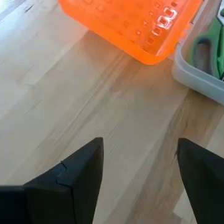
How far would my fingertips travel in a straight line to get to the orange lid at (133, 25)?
About 17.6 cm from the orange lid at (133, 25).
